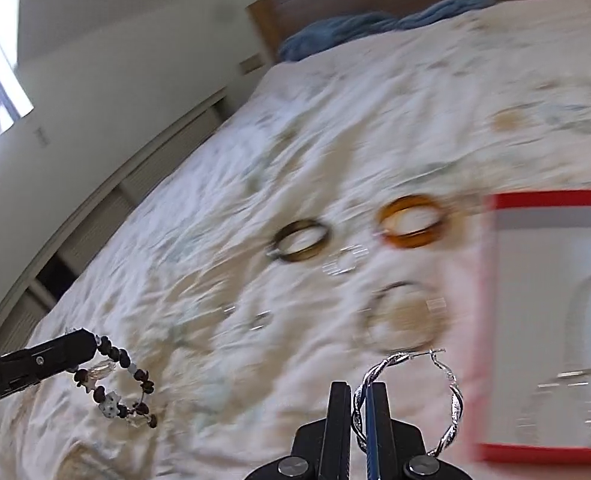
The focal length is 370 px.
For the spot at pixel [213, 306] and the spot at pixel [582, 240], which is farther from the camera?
Depth comparison of the spot at pixel [213, 306] and the spot at pixel [582, 240]: the farther is the spot at pixel [213, 306].

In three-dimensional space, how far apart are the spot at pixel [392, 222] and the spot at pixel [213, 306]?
distance from the spot at pixel [392, 222] to the spot at pixel [213, 306] is roughly 8.9 inches

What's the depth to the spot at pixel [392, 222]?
The camera is separated from the spot at pixel [392, 222] by 14.7 inches.

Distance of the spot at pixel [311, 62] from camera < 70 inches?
yep

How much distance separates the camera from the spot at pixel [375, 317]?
The spot at pixel [375, 317] has a depth from the camera of 11.8 inches.

